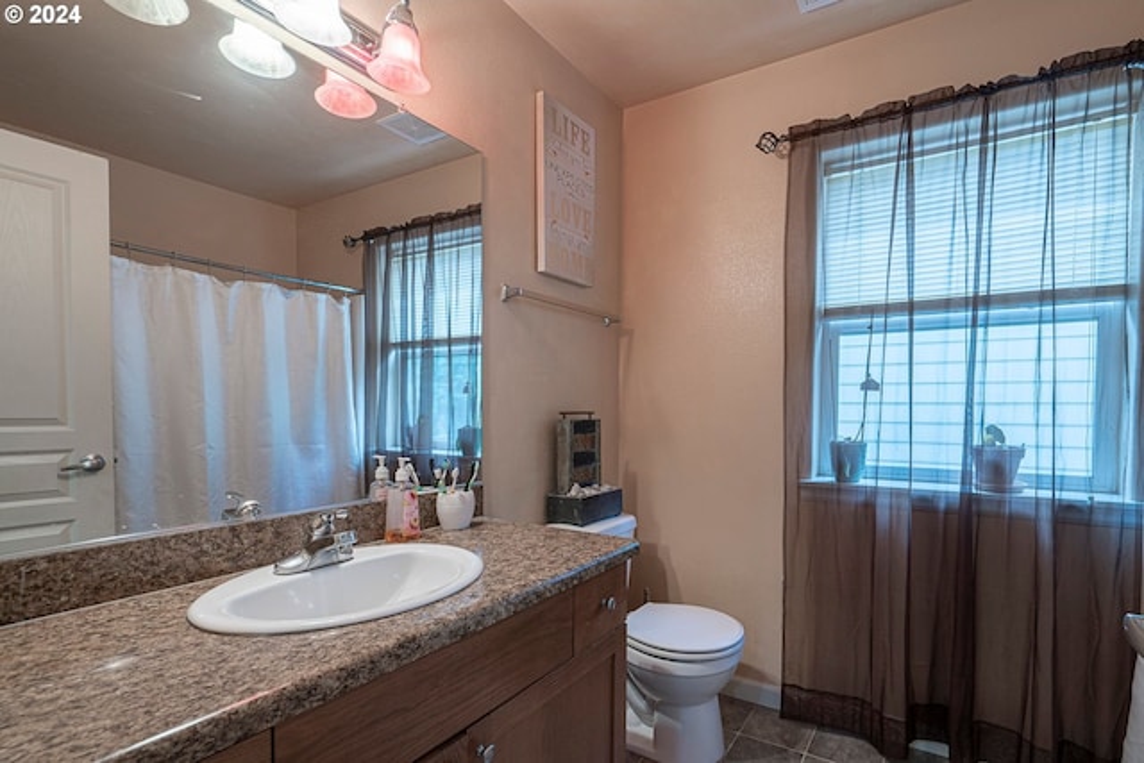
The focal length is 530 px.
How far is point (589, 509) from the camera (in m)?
1.937
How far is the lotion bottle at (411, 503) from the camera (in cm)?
135.8
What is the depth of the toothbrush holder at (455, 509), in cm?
147.0
